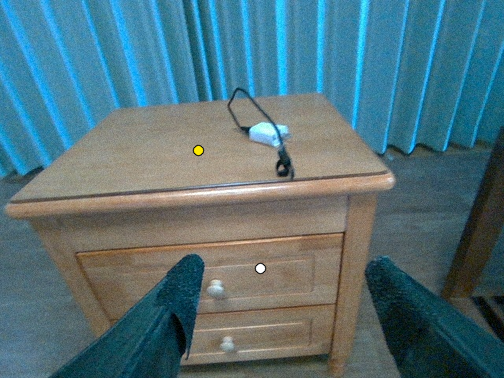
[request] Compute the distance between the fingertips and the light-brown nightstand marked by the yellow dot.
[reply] 38.4 centimeters.
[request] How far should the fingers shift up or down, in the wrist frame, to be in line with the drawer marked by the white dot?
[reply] Down: 25.1 centimeters.
